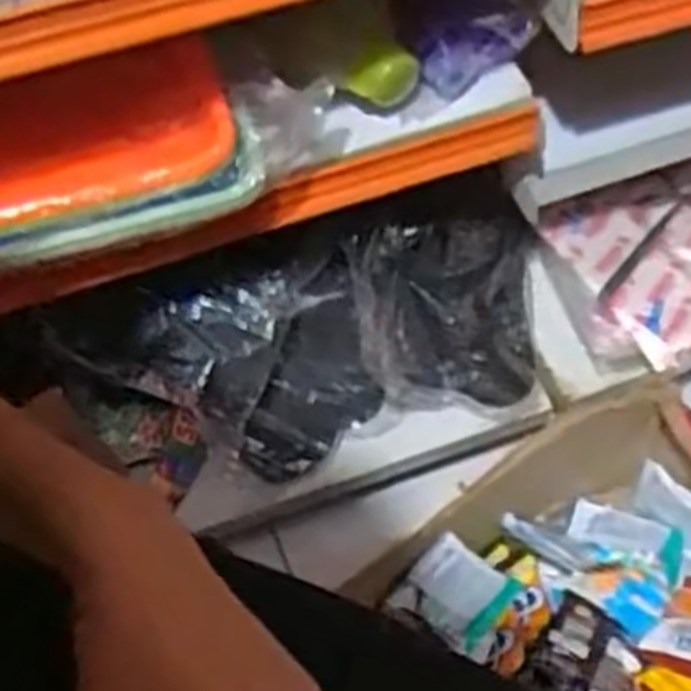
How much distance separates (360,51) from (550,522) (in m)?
0.473

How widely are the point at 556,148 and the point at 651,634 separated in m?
0.416

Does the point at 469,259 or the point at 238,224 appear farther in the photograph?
the point at 469,259

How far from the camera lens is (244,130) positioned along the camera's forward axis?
742 millimetres

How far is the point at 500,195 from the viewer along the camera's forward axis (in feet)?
3.297

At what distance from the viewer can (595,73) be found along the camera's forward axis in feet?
3.197

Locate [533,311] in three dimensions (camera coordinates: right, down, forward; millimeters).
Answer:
(175, -32, 1016)

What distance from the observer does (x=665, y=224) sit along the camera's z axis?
41.03 inches

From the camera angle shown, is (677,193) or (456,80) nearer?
(456,80)

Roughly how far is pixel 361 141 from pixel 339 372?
0.681 ft

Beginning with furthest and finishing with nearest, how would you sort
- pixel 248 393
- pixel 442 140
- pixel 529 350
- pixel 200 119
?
pixel 529 350
pixel 248 393
pixel 442 140
pixel 200 119

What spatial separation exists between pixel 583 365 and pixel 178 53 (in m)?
0.485

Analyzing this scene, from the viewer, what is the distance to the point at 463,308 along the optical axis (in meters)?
0.971

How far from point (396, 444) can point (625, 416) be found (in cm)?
20.0

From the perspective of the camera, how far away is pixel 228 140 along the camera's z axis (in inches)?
29.24

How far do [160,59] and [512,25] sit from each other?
10.21 inches

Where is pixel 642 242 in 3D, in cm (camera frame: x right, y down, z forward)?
(28.0, -9.7, 102.8)

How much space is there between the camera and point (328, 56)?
81.6 centimetres

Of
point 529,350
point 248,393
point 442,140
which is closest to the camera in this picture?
point 442,140

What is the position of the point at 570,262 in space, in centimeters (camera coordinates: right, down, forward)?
(20.7, -7.7, 100.7)

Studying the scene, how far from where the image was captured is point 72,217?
70.7 centimetres

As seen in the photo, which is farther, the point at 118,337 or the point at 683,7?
the point at 118,337

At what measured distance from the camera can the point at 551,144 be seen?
36.19 inches
